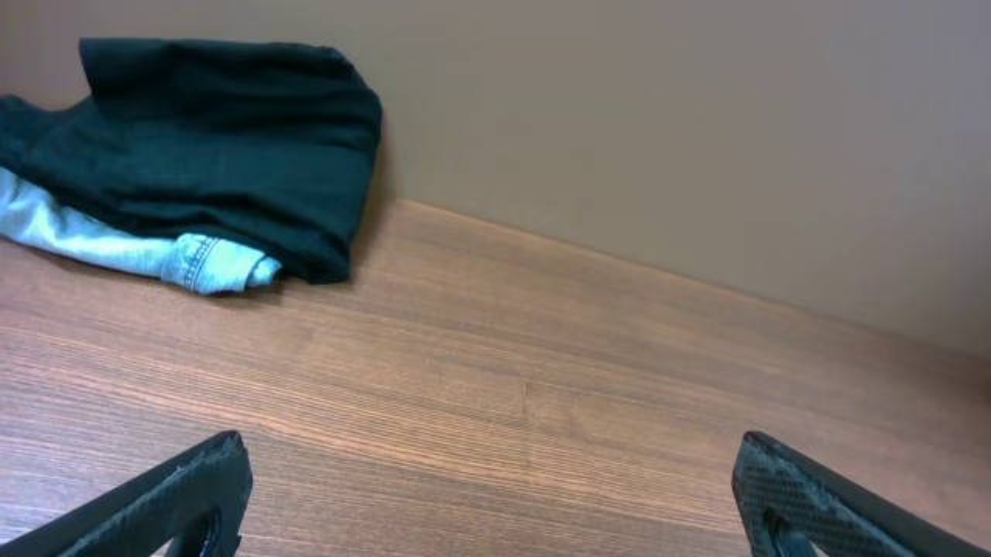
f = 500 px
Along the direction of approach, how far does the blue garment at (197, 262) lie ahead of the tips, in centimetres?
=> 25.1cm.
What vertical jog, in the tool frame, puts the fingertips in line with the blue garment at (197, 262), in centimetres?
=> Down by 7.2cm.
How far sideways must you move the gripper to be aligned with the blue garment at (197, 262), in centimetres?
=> Left by 21.2cm.
